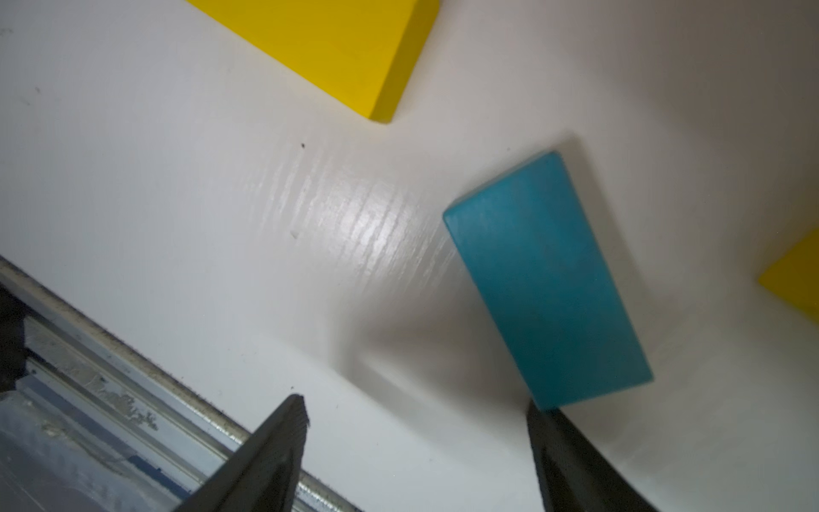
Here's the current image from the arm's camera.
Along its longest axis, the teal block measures 0.065 m.
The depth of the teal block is 0.076 m.
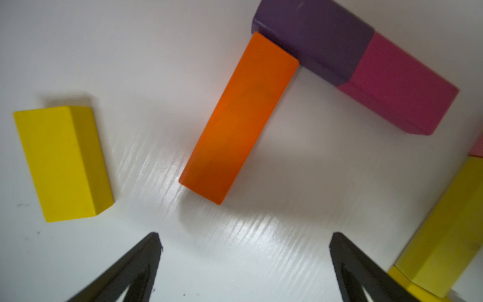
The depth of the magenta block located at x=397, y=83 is 0.096 m.
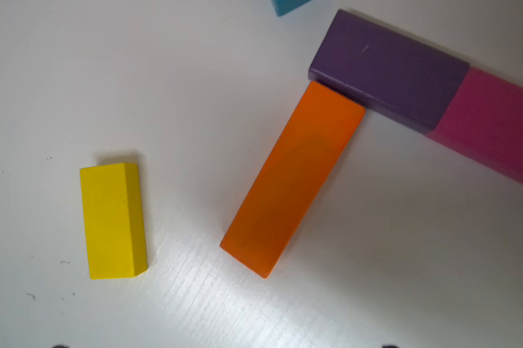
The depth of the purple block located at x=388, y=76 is 0.134 m.
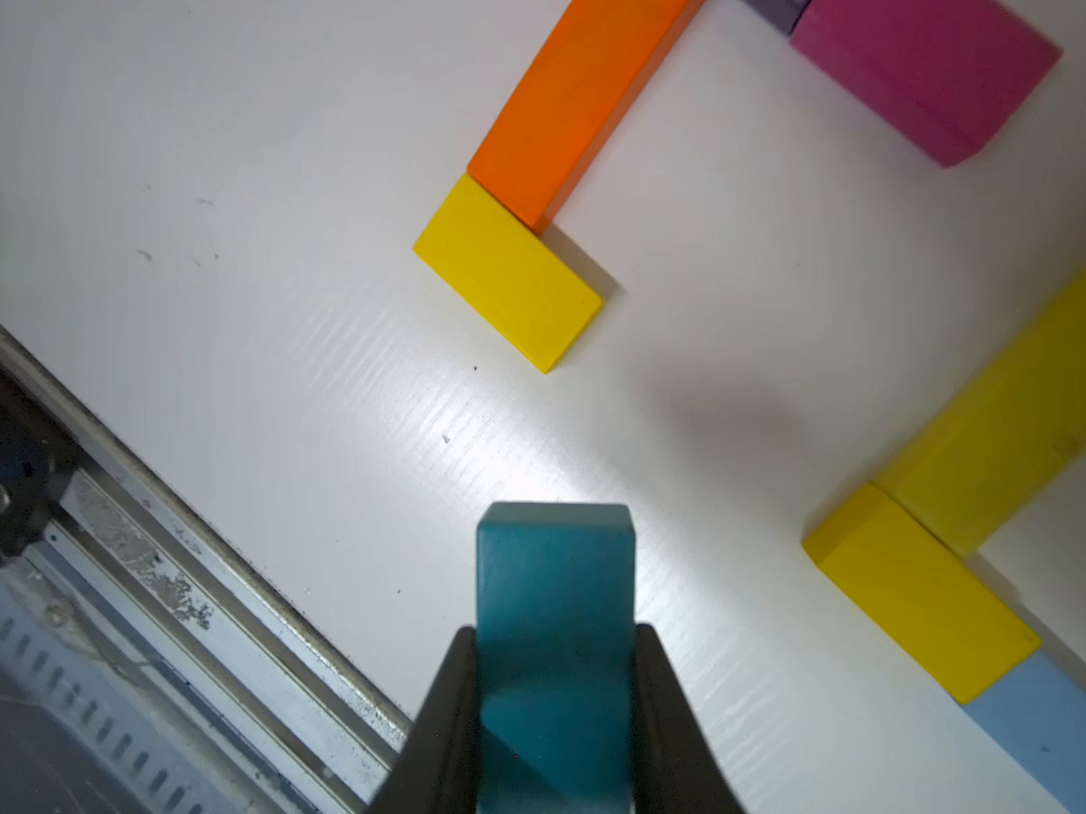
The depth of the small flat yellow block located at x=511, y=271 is 0.149 m.
